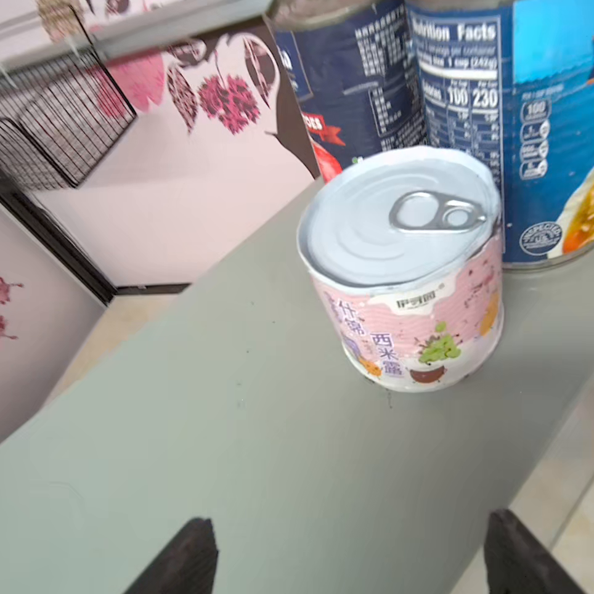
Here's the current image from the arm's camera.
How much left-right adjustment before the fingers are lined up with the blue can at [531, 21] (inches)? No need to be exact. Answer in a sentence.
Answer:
Compared with the fingertips, the blue can at [531, 21] sits off to the side by 2 in right.
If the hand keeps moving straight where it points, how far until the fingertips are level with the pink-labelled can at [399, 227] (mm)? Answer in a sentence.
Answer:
Counting only the direction the gripper points, the pink-labelled can at [399, 227] is ahead of the jaw tips by 79 mm.
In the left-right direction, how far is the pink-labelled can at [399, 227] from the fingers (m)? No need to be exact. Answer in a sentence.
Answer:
The left/right gap between the gripper fingers and the pink-labelled can at [399, 227] measures 0.02 m right.
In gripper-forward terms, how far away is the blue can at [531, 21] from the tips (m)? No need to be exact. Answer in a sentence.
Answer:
The remaining forward travel before the fingers are even with the blue can at [531, 21] is 0.08 m.
